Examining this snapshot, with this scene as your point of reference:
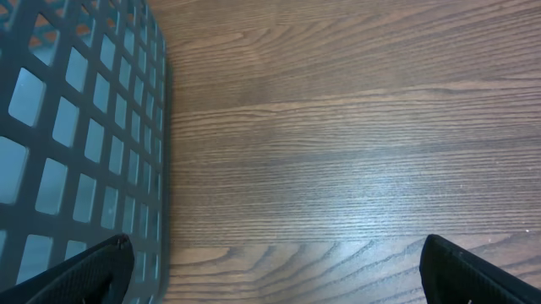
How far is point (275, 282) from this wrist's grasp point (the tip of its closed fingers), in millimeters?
178

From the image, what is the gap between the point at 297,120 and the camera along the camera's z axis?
31.3 cm

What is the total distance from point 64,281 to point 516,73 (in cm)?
40.7

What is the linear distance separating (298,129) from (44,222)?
9.26 inches

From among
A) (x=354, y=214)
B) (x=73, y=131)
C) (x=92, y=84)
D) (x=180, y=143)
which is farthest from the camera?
(x=180, y=143)

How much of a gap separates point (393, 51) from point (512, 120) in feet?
0.47

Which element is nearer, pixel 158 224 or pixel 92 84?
pixel 92 84

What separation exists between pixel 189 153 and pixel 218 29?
19.2cm

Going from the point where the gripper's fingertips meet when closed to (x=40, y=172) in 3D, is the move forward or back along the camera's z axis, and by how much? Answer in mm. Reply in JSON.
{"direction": "forward", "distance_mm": 28}

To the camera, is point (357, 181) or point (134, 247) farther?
point (357, 181)

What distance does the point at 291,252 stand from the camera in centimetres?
25.9

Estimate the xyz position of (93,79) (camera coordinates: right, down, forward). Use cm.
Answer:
(-11.4, -4.7, 17.3)

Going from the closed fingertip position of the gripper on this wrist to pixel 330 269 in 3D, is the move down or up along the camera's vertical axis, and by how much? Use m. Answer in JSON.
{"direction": "down", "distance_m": 0.072}

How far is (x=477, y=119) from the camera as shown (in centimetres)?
28.1

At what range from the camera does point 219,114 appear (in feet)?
1.09

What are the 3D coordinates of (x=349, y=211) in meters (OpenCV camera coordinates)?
(0.075, 0.057, 0.265)

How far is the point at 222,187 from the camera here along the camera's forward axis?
295 millimetres

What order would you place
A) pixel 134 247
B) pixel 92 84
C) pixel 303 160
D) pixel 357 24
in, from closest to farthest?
1. pixel 134 247
2. pixel 92 84
3. pixel 303 160
4. pixel 357 24

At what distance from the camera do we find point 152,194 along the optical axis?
0.24 metres

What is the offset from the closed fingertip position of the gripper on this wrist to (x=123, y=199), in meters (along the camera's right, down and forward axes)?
(-0.101, -0.001, 0.093)

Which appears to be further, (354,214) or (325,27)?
(325,27)

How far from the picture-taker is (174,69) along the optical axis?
1.220 feet

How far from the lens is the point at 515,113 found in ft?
0.91

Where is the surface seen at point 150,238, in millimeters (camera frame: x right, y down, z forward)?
(-98, 69, 220)

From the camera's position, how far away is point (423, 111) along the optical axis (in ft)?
0.96

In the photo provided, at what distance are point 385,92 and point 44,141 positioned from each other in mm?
304

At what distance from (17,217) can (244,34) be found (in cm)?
33.5
